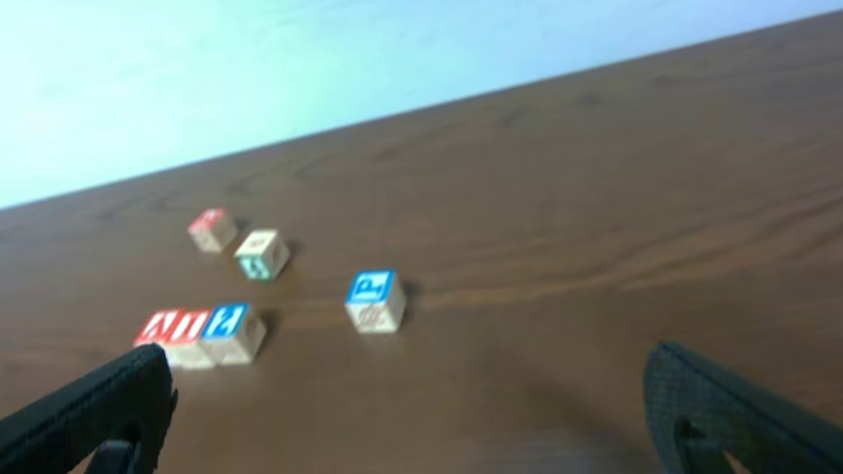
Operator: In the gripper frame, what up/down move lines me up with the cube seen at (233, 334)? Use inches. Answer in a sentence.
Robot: The gripper's vertical error to the cube seen at (233, 334), expressed in its own frame, is 5.9 in down.
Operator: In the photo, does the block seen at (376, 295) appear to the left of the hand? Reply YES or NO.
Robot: YES
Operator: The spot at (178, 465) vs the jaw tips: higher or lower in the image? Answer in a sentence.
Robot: The spot at (178, 465) is lower in the image.
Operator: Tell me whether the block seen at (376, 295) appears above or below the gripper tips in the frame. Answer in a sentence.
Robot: In the frame, the block seen at (376, 295) is above the gripper tips.
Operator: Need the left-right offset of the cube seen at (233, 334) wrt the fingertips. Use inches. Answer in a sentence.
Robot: The sideways correction needed to align the end effector with the cube seen at (233, 334) is 4.6 in left.
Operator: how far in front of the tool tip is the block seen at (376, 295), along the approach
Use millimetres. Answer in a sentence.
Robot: The forward offset of the block seen at (376, 295) from the gripper's fingertips along the gripper's axis is 195 mm.
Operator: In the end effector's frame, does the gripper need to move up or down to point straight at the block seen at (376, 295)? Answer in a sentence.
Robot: To aim directly at the block seen at (376, 295), the end effector must shift, in its own frame, down.
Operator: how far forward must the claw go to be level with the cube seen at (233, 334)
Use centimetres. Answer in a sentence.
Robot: In the gripper's forward direction, the gap from the tips to the cube seen at (233, 334) measures 19.3 cm.
